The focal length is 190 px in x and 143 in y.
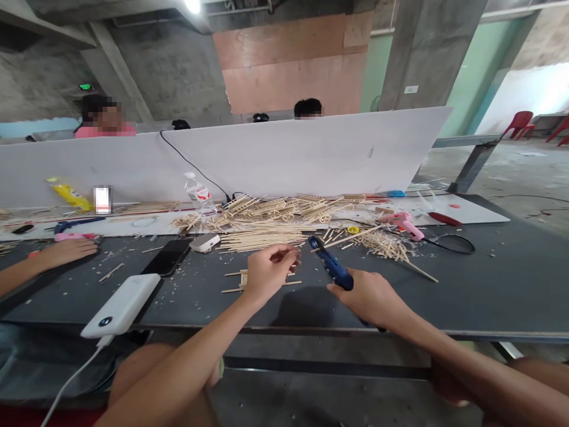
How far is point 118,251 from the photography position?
1.993 ft

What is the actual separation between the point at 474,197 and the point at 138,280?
1.19 metres

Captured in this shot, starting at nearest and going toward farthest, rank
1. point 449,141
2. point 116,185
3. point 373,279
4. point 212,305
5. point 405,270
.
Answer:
point 373,279 → point 212,305 → point 405,270 → point 449,141 → point 116,185

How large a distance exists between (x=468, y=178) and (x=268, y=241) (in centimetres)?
84.9

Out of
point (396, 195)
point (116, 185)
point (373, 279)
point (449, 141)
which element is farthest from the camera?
point (116, 185)

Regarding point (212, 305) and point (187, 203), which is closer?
point (212, 305)

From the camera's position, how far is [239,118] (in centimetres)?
366.8

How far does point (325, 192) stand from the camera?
89.9 centimetres

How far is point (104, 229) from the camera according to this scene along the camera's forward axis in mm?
747

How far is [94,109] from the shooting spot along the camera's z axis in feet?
4.69

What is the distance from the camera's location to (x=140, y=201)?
101.2 cm

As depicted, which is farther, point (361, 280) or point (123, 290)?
point (123, 290)

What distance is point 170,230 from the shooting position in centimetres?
67.1

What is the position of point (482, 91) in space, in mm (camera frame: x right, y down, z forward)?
(6380, -5233, 6175)

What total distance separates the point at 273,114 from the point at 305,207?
2.88 m

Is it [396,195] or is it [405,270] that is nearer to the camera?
[405,270]

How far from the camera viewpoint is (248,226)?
25.32 inches

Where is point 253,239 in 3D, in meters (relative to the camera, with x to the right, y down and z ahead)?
(-0.094, 0.104, 0.577)

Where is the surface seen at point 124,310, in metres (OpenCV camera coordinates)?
(-0.310, 0.248, 0.361)

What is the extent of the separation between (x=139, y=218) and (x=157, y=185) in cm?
22.3

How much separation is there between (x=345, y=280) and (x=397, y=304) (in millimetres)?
73

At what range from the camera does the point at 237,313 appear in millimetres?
273

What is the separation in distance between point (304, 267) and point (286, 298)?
4.07 inches
